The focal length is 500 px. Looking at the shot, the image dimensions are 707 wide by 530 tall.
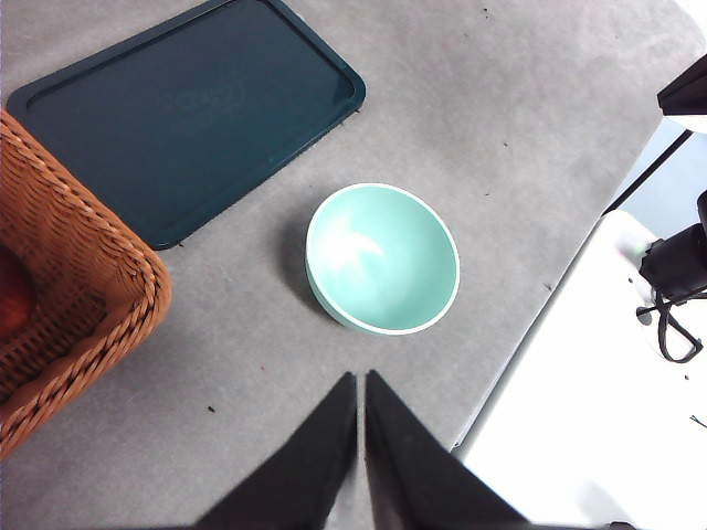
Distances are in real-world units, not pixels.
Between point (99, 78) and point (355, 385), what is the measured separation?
391 millimetres

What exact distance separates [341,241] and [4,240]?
0.773ft

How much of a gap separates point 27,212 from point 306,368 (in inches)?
8.25

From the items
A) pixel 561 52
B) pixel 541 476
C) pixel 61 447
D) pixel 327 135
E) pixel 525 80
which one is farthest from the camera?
pixel 561 52

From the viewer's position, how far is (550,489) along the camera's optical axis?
0.392 meters

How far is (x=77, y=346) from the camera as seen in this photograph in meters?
0.308

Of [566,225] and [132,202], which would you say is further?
[566,225]

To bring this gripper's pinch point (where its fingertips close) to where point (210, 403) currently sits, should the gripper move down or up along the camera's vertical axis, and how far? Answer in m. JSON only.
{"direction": "down", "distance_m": 0.063}

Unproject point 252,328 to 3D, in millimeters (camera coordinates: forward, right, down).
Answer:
(367, -80, 46)

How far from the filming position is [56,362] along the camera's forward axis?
30.3 centimetres

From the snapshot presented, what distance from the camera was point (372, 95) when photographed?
19.53 inches

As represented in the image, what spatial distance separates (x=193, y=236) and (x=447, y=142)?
0.268m

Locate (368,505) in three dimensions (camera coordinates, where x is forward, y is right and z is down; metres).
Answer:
(0.347, 0.004, 0.165)

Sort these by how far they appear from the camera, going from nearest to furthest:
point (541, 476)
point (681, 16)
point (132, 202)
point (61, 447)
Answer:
point (61, 447) → point (132, 202) → point (541, 476) → point (681, 16)

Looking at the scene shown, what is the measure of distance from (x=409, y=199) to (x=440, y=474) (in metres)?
0.329

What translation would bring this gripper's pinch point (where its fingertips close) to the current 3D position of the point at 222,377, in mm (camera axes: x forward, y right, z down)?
(224, -97, 47)

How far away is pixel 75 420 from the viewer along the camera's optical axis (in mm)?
309

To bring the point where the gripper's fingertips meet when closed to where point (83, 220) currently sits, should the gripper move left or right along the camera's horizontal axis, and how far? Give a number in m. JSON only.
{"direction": "left", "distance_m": 0.165}

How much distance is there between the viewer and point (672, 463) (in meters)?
0.439

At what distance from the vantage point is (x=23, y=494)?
0.940 ft

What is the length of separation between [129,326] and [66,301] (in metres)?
0.074

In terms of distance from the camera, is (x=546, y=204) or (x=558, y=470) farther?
(x=546, y=204)

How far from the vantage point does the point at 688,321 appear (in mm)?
510

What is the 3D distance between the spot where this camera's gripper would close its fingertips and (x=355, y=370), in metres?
0.264

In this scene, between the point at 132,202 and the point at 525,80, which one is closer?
the point at 132,202

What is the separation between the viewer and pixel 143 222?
1.200ft

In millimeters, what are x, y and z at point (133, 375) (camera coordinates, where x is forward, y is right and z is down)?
(329, -149, 72)
